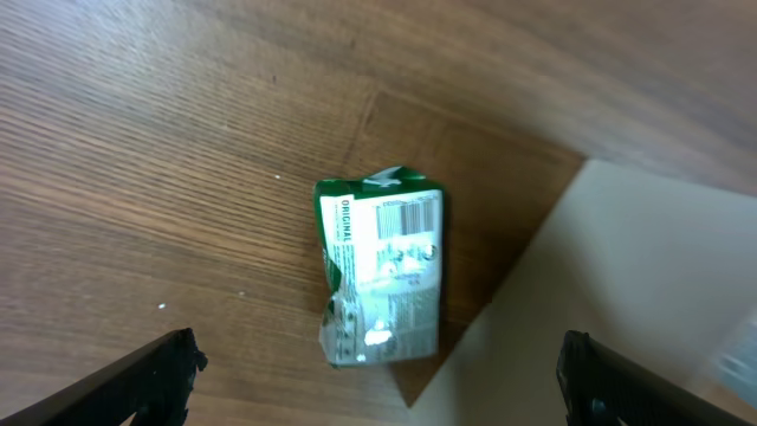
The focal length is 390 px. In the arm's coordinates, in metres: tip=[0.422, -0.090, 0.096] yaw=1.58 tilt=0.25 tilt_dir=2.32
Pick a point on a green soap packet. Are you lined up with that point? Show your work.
Green soap packet: at (381, 282)
Where the gripper would land: (345, 247)
Offset right in the picture ≈ 0.015 m
Offset up in the picture ≈ -0.018 m
Picture right, in the arm's axes = (cos(yaw), sin(yaw)) = (cos(1.58), sin(1.58)) = (-0.009, 1.000)
Picture up, in the arm's axes = (-sin(yaw), cos(yaw)) = (-1.000, -0.009)
Move = offset right * picture right + offset up * picture up = 0.015 * (-0.009, 1.000) + (-0.018) * (-1.000, -0.009) = (0.018, 0.015) m
New position = tip + move = (0.422, -0.090) + (0.018, 0.015) = (0.440, -0.075) m
Distance to move = sqrt(0.018^2 + 0.015^2) = 0.023 m
Lined up (within 0.02 m)? 0.023 >= 0.02, so no
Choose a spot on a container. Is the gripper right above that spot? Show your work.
Container: at (645, 272)
Where the gripper would land: (345, 247)
Offset right in the picture ≈ 0.114 m
Offset up in the picture ≈ -0.004 m
Picture right, in the arm's axes = (cos(yaw), sin(yaw)) = (cos(1.58), sin(1.58)) = (-0.009, 1.000)
Picture up, in the arm's axes = (-sin(yaw), cos(yaw)) = (-1.000, -0.009)
Move = offset right * picture right + offset up * picture up = 0.114 * (-0.009, 1.000) + (-0.004) * (-1.000, -0.009) = (0.003, 0.114) m
New position = tip + move = (0.422, -0.090) + (0.003, 0.114) = (0.425, 0.024) m
Distance to move = sqrt(0.003^2 + 0.114^2) = 0.114 m
Lined up (within 0.02 m)? 0.114 >= 0.02, so no
